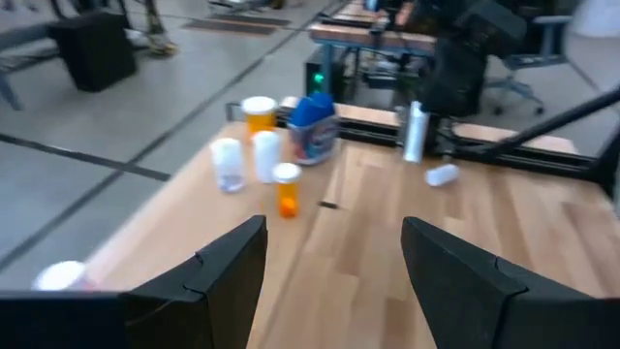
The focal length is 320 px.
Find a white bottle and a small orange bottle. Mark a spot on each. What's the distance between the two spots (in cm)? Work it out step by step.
White bottle: at (265, 140), depth: about 38.2 cm
Small orange bottle: at (287, 171), depth: about 33.2 cm
Difference across the image: about 4.9 cm
Depth difference = 38.2 - 33.2 = 5.0 cm
Distance = sqrt(difference across the image^2 + depth difference^2) = sqrt(4.9^2 + 5.0^2) = 7.0 cm
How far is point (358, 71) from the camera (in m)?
2.743
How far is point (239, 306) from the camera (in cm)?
7.5
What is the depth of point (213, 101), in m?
2.902
